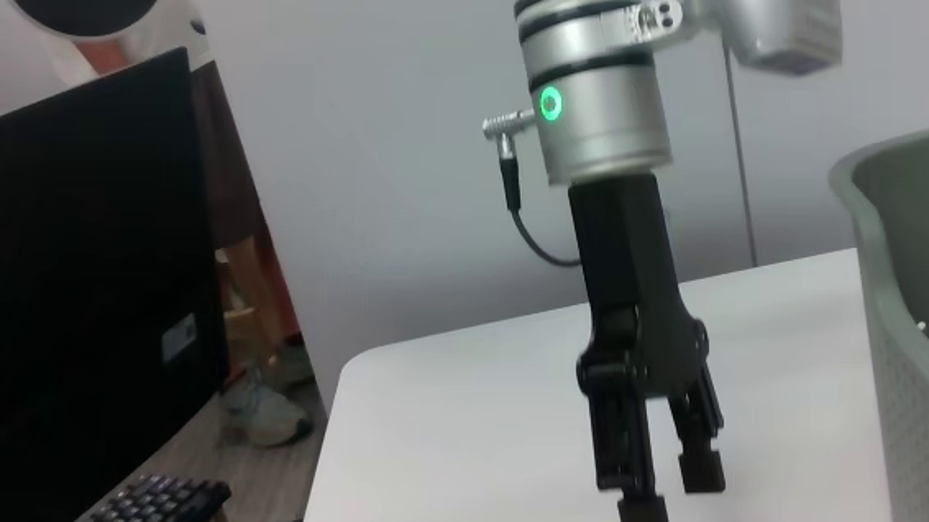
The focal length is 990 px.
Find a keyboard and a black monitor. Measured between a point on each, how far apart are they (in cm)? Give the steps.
Keyboard: at (155, 514), depth: about 94.6 cm
Black monitor: at (110, 309), depth: about 84.9 cm
Difference across the image: about 20.6 cm
Depth difference = 94.6 - 84.9 = 9.7 cm
Total distance = sqrt(difference across the image^2 + depth difference^2) = sqrt(20.6^2 + 9.7^2) = 22.8 cm
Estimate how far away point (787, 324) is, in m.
0.686
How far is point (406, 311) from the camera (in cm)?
84.6
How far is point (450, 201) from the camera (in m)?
0.810
